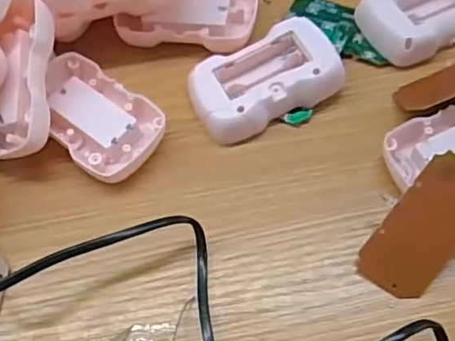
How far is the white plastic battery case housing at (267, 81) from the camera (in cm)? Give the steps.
Edge pixels: (196, 114), (333, 45)
Real size ≈ 9.0 cm
Apparent size = √((333 − 196)² + (114 − 45)²) = 153 px
Focal length ≈ 580 px
Distance = focal length × real size / apparent size = 580 × 9.0 / 153 = 34.1 cm
